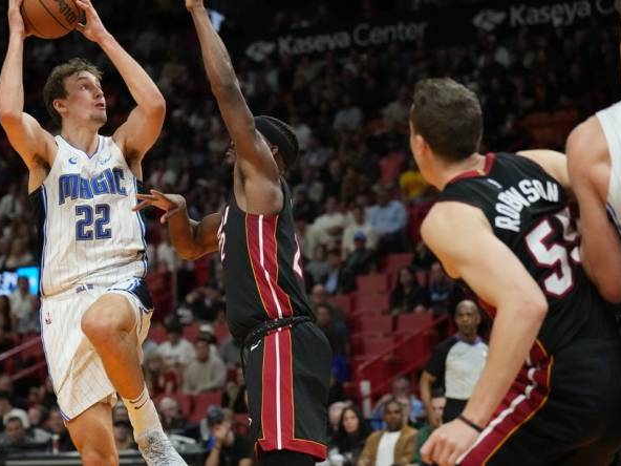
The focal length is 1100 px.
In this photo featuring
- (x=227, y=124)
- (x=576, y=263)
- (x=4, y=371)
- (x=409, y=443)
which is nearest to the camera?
(x=576, y=263)

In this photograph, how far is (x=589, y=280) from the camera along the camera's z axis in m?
3.74

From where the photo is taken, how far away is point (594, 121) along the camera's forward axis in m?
3.64

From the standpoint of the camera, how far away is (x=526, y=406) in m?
3.67

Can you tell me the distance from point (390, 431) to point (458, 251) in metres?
7.17

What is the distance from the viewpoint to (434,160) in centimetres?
386

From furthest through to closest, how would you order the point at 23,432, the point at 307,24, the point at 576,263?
the point at 307,24 > the point at 23,432 > the point at 576,263

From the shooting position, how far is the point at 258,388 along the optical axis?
4.83 m

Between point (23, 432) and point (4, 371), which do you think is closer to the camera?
point (23, 432)

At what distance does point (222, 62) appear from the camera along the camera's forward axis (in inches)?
200

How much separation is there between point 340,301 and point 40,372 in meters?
5.24

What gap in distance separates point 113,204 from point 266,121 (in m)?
1.06

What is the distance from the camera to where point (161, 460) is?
5.65m

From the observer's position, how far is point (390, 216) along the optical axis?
15.3 metres

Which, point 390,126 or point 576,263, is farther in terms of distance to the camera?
point 390,126

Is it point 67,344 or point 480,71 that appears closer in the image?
point 67,344

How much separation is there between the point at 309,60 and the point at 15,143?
14.6 m

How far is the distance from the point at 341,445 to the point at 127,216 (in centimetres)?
566

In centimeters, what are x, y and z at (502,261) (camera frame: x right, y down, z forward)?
(61, 9, 349)

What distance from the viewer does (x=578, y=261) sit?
3.73 metres

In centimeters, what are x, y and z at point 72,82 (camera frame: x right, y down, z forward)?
(-134, -85, 617)

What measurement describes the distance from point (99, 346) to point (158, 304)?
12023 mm

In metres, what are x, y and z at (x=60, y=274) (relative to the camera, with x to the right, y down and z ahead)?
(-1.33, 0.22, 5.82)
